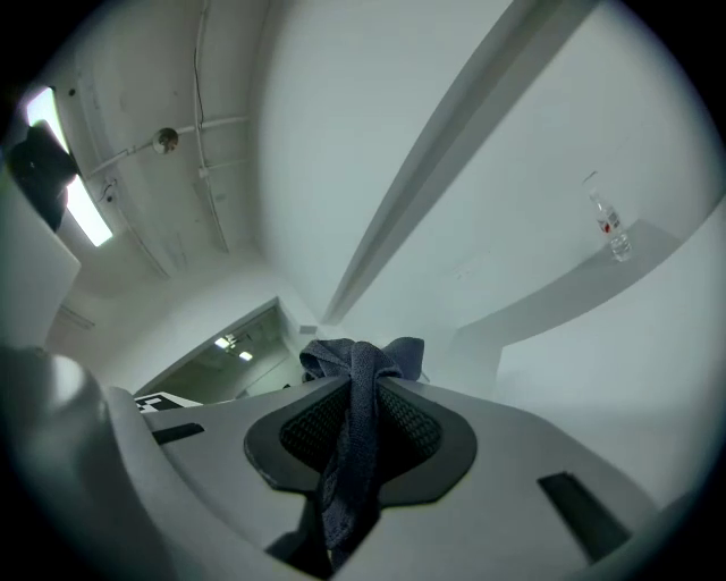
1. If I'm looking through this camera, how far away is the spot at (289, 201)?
118.5 cm.
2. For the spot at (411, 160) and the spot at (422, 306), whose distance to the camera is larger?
The spot at (422, 306).
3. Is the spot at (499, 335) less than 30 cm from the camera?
No.
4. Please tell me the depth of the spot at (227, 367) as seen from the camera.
401.4 cm.
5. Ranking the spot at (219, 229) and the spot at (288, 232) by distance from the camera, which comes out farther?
The spot at (219, 229).
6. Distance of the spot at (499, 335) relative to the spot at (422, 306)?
50.5 cm.
